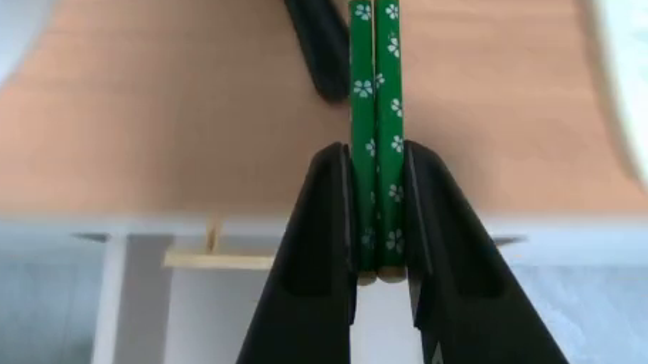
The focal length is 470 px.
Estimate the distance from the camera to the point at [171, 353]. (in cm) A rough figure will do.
52
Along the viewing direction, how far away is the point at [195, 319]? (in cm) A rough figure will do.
53
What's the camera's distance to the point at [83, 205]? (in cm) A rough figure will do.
17
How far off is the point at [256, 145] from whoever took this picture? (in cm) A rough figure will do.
18
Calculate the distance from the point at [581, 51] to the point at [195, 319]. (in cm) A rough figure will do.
47
